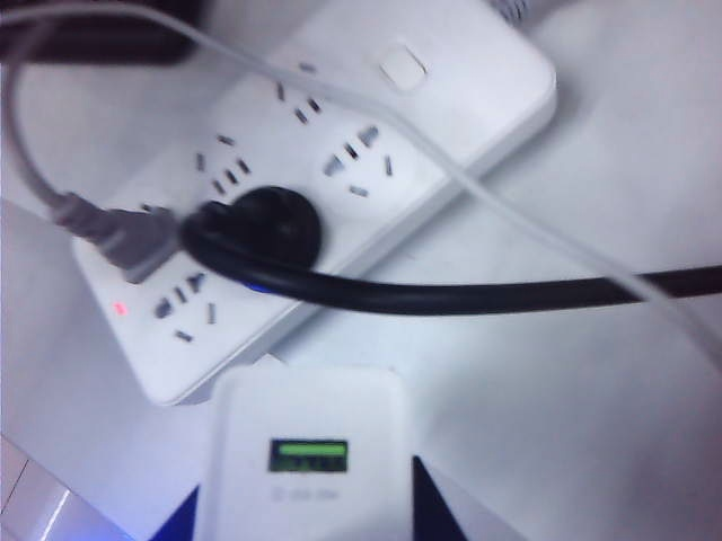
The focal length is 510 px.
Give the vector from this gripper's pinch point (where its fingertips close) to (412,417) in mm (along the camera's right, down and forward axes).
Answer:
(26, 19, 98)

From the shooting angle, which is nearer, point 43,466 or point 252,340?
point 252,340

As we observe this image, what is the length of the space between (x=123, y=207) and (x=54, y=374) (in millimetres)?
139

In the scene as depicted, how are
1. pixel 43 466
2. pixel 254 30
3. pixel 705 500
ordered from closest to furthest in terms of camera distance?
pixel 705 500 → pixel 254 30 → pixel 43 466

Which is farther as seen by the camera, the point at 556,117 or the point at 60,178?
the point at 60,178

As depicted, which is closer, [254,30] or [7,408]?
[254,30]

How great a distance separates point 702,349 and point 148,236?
0.198 metres

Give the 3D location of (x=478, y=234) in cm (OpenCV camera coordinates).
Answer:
(4.3, -1.3, 19.7)

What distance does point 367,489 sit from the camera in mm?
83

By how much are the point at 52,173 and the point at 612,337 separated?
280mm

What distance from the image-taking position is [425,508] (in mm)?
83

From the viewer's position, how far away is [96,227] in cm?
17.9

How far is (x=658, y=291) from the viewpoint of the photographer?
0.141 meters

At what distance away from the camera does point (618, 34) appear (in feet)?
0.642

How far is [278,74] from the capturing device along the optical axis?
0.208 metres

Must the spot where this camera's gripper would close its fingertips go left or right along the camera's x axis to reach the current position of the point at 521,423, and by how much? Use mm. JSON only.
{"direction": "right", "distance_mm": 63}

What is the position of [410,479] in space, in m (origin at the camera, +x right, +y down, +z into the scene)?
(0.007, 0.035, 0.086)

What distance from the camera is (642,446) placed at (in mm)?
169

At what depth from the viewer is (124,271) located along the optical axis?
0.203 m

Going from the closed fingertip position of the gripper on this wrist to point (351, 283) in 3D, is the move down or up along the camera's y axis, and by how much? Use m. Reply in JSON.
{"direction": "up", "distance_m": 0.034}

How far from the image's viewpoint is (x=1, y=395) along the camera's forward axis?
314 mm

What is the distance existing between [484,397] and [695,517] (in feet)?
0.240

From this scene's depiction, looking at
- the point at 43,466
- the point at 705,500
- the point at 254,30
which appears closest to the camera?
the point at 705,500

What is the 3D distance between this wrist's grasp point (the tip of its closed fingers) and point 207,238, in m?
0.061

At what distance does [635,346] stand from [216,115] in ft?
0.599

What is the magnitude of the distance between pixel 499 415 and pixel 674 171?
10.5 centimetres

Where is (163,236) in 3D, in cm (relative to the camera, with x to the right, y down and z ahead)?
(-8.0, -1.3, 20.2)
